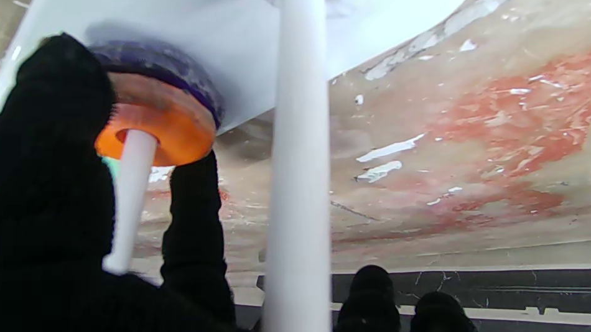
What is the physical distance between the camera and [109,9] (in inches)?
4.09

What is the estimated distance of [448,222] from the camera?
35.6 centimetres

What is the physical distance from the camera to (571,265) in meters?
0.424

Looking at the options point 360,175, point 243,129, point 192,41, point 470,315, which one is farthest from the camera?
point 470,315

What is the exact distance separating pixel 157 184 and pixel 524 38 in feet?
0.685

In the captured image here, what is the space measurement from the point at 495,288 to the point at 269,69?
461 mm

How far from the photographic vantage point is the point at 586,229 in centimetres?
37.7

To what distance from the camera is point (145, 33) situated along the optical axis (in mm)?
114

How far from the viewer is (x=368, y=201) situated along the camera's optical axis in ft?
0.954

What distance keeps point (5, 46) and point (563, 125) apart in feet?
0.838

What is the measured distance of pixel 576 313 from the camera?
15.57 inches

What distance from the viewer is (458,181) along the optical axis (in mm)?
256

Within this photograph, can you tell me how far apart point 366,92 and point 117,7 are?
0.103m

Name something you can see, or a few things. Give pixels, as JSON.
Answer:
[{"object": "purple ring", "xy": [173, 66]}, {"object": "orange ring", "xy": [167, 127]}]

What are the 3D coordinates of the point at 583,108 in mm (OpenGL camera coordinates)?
(133, 26, -170)

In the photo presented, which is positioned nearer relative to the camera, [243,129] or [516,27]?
[516,27]

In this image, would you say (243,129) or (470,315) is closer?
(243,129)

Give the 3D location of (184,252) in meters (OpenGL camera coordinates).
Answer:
(-0.044, -0.034, -0.130)
